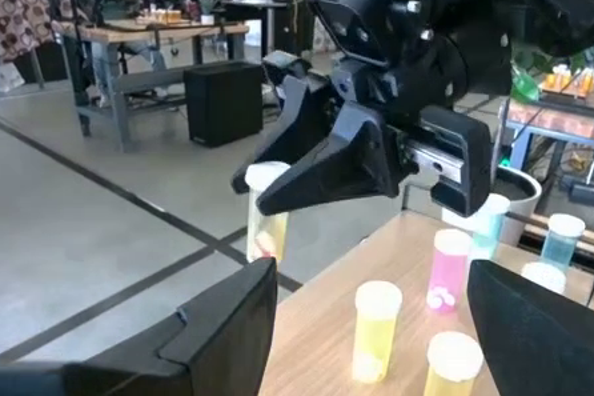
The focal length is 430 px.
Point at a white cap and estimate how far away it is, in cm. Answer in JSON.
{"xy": [456, 359], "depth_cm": 21.3}
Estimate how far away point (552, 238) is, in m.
0.355
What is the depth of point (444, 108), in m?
0.281
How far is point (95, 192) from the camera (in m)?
2.596
